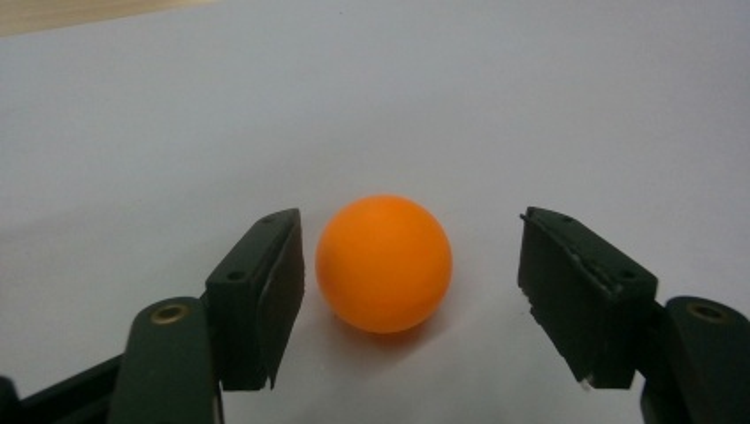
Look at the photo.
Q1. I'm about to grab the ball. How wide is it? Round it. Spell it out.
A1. four centimetres

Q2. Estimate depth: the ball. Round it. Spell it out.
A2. ten centimetres

